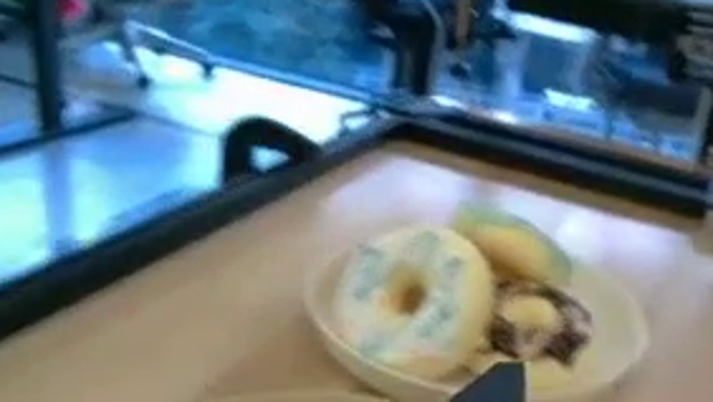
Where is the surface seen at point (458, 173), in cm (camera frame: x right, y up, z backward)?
(9.4, 2.5, -74.2)

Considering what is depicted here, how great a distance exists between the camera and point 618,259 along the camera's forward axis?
593mm

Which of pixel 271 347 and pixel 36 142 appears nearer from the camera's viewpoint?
pixel 271 347

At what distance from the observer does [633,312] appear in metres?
0.466

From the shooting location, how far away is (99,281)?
1.569 ft

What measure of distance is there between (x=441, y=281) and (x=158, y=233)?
0.636ft

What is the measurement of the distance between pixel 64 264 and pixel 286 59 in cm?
369.1

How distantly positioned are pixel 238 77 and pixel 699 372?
160.86 inches

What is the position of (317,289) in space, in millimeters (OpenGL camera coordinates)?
(-20, -51, -484)

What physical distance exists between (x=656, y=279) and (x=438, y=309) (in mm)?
235

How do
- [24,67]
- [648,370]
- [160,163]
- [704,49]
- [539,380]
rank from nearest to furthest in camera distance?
1. [539,380]
2. [648,370]
3. [704,49]
4. [160,163]
5. [24,67]

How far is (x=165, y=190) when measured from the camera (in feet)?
10.562

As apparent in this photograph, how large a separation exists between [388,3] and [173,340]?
6.412 ft

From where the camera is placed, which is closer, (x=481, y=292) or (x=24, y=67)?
(x=481, y=292)

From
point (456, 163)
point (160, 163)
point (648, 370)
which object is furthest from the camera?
point (160, 163)

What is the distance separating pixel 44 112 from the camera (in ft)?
11.794

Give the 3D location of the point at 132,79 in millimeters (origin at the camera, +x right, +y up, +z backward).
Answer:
(-1038, 575, -4311)

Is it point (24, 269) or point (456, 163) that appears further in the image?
point (456, 163)

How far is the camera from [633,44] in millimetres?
1106

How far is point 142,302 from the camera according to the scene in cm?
47.3

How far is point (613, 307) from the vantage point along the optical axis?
0.484 meters

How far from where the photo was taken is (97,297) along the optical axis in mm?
472

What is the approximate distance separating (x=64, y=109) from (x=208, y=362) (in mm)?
3532
